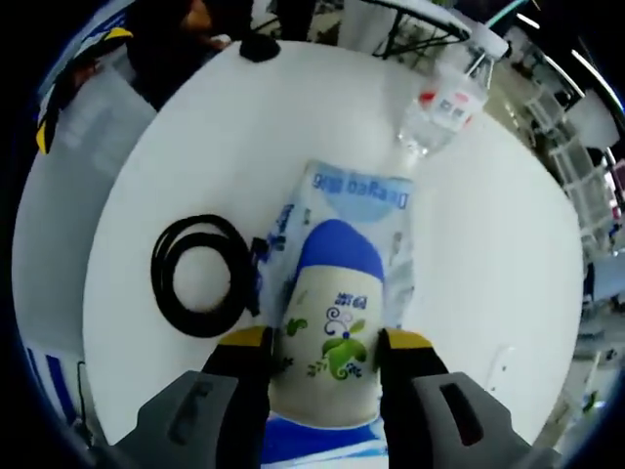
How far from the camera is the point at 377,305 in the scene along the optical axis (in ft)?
0.35

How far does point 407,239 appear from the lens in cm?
17.8

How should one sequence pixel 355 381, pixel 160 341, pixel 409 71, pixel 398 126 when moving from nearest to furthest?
pixel 355 381, pixel 160 341, pixel 398 126, pixel 409 71

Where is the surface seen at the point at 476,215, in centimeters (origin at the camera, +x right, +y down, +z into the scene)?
(19.6, -3.0, 21.2)

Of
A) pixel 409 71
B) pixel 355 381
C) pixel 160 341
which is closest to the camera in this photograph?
pixel 355 381

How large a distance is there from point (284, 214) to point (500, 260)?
27.8 cm

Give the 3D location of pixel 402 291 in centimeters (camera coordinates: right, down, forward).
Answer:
(7.0, 4.6, 16.7)

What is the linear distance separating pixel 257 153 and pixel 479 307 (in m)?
0.31

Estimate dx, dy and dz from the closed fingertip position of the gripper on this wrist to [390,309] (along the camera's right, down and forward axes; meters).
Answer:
(0.046, 0.004, 0.035)

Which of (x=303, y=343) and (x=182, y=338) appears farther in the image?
(x=182, y=338)

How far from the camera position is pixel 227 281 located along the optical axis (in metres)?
0.17

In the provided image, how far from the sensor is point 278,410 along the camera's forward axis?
7.5 centimetres

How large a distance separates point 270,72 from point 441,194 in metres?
0.30

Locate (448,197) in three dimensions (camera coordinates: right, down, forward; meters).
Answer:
(0.150, -0.049, 0.211)

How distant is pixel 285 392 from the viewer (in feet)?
0.26

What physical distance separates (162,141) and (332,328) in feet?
0.98

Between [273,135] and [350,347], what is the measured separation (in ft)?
0.70

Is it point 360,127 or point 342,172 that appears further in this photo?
point 360,127

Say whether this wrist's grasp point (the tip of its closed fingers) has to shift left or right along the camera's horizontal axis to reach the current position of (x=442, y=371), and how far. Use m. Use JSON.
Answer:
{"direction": "right", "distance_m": 0.036}

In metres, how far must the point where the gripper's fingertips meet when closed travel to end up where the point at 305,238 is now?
0.08

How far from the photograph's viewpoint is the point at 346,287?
108mm

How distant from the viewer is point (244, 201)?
18.5cm

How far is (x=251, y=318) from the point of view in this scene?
160 millimetres

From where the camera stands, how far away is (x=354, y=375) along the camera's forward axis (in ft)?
0.27

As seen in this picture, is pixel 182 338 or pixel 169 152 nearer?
pixel 182 338

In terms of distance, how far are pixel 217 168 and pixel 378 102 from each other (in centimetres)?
22.8

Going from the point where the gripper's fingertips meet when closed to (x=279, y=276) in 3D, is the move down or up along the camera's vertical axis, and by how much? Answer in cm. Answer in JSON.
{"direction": "up", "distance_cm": 2.5}
